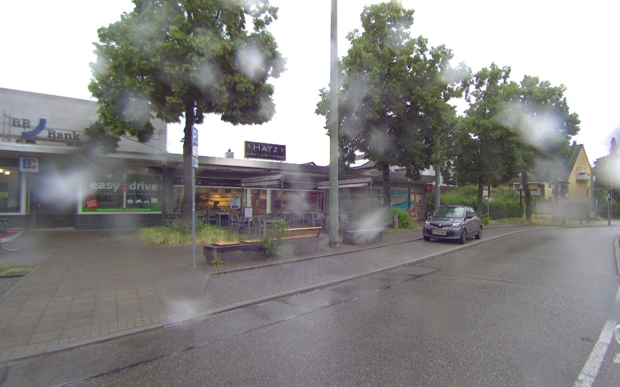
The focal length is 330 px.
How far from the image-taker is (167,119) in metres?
11.3

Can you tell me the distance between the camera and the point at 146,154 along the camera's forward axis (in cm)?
1687

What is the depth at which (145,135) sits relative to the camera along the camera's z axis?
14.4 meters

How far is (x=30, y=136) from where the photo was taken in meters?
14.7

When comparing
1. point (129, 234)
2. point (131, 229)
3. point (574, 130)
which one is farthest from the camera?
point (574, 130)

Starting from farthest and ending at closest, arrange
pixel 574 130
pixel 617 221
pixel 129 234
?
pixel 574 130, pixel 129 234, pixel 617 221

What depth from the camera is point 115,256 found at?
28.7 feet

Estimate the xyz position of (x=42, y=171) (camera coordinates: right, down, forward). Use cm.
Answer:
(-1381, -111, 1710)

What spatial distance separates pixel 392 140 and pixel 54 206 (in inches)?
766

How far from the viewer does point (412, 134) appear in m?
19.1

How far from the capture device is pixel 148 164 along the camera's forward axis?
1827 centimetres

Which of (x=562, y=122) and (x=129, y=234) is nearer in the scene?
(x=129, y=234)

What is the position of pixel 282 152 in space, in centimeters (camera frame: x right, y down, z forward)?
(-179, -252, 2122)

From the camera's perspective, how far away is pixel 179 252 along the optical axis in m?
9.46

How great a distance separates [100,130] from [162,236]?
459 centimetres

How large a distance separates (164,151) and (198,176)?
277 cm

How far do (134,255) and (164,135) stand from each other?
36.6 ft

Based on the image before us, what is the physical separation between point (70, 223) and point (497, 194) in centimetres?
3744

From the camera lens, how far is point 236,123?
1667cm

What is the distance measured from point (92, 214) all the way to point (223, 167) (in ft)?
23.2

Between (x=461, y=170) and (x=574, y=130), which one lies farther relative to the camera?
(x=574, y=130)

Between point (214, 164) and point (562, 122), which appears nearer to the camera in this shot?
point (214, 164)

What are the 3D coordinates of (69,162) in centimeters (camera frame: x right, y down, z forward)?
(-1193, -145, 1639)
